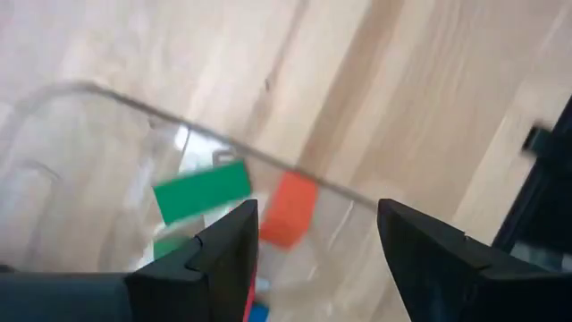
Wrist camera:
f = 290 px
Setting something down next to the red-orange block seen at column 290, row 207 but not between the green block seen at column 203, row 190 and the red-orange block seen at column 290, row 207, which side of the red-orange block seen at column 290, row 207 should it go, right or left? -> Right.
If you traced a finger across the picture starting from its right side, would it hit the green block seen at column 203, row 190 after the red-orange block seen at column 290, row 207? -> Yes.
